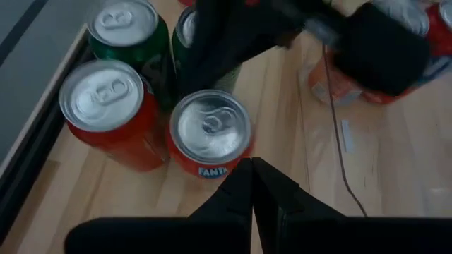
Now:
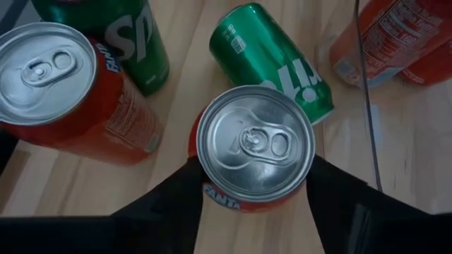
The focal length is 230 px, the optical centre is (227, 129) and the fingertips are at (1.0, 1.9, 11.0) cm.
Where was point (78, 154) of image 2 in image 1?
[117, 157]
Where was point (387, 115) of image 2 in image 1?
[356, 128]
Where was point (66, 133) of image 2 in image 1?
[116, 138]
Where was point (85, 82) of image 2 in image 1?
[134, 103]
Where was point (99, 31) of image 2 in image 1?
[138, 65]
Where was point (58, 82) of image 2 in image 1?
[116, 102]
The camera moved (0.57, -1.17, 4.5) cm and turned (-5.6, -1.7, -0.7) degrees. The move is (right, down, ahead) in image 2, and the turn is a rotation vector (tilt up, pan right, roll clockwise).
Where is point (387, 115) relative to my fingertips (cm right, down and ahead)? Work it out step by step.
Same point in image 1: (356, 128)
Lens distortion: small
With the camera's turn undone = (356, 128) rotated by (5.6, 1.7, 0.7) degrees = (366, 107)
Shift in x = 366 − 387 = -21 px
Pixels from centre = 366 − 227 = 139 px
Depth = (focal length × move right − pixels from centre × move ahead) / shift = (230 × 0.57 − 139 × 4.5) / (-21) = (131.1 − 625.5) / (-21) = -494.4 / (-21) = 23.5 cm
Right of the camera ≈ 16.5 cm
Down from the camera ≈ -1.4 cm
Offset = (right, down, depth) − fingertips = (16.5, -1.4, 23.5) − (1.0, 1.9, 11.0) = (15.5, -3.3, 12.5) cm
Is that point where the fingertips would close? no
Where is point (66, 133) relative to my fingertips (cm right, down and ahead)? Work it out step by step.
Same point in image 1: (116, 138)
Lens distortion: small
With the camera's turn undone = (116, 138) rotated by (5.6, 1.7, 0.7) degrees = (124, 114)
Shift in x = 124 − 66 = 58 px
Pixels from centre = 124 − 227 = -103 px
Depth = (focal length × move right − pixels from centre × move ahead) / shift = (230 × 0.57 − (-103) × 4.5) / 58 = (131.1 − (-463.5)) / 58 = 594.6 / 58 = 10.3 cm
Right of the camera = (x − centre x) × depth / focal length = (66 − 227) × 10.3 / 230 = -7.2 cm
Down from the camera = (y − centre y) × depth / focal length = (133 − 129) × 10.3 / 230 = 0.2 cm
Offset = (right, down, depth) − fingertips = (-7.2, 0.2, 10.3) − (1.0, 1.9, 11.0) = (-8.2, -1.7, -0.7) cm
Is that point where the fingertips would close? no
